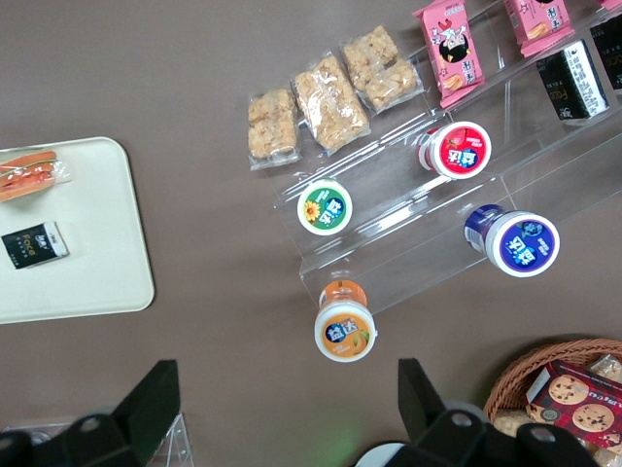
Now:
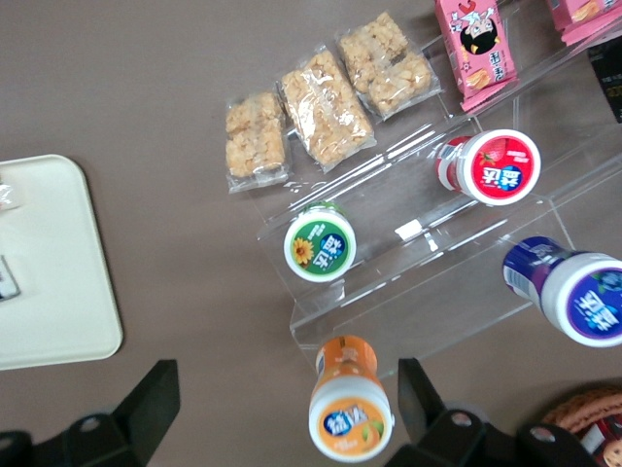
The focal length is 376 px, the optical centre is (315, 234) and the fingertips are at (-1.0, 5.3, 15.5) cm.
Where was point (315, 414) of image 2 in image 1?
[319, 326]
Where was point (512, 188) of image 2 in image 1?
[470, 166]
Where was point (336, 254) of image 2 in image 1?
[337, 214]
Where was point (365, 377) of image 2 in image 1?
[357, 301]
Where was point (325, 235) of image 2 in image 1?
[329, 199]
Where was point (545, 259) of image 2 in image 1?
[489, 216]
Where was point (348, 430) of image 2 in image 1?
[343, 337]
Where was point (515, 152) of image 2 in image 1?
[472, 138]
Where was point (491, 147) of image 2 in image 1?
[454, 134]
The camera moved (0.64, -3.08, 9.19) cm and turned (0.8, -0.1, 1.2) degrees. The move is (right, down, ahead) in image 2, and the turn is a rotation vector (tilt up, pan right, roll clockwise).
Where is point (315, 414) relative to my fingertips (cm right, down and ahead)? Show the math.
Match in image 1: (319, 326)
Lens distortion: small
Without the rotation = (319, 326) rotated by (-0.8, 0.1, -1.2) degrees = (322, 331)
Shift in y = 331 − 414 = -83 px
Pixels from centre = 331 − 234 = 97 px
Depth = (focal length × move down − pixels from centre × move ahead) / shift = (376 × (-3.08) − 97 × 9.19) / (-83) = (-1158.08 − 891.43) / (-83) = -2049.51 / (-83) = 24.7 cm
Right of the camera ≈ 0.0 cm
Down from the camera ≈ 12.0 cm
Offset = (right, down, depth) − fingertips = (0.0, 12.0, 24.7) − (-1.0, 5.3, 15.5) = (1.0, 6.7, 9.2) cm
Between the fingers? no
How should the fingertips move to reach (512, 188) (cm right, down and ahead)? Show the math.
Match in image 1: (470, 166)
Lens distortion: small
Without the rotation = (470, 166) rotated by (-0.8, 0.1, -1.2) degrees = (469, 168)
Shift in x = 469 − 512 = -43 px
Pixels from centre = 469 − 315 = 154 px
Depth = (focal length × move right − pixels from centre × move ahead) / shift = (376 × 0.64 − 154 × 9.19) / (-43) = (240.64 − 1415.26) / (-43) = -1174.62 / (-43) = 27.3 cm
Right of the camera ≈ 14.4 cm
Down from the camera ≈ -3.4 cm
Offset = (right, down, depth) − fingertips = (14.4, -3.4, 27.3) − (-1.0, 5.3, 15.5) = (15.4, -8.7, 11.8) cm
Between the fingers? no
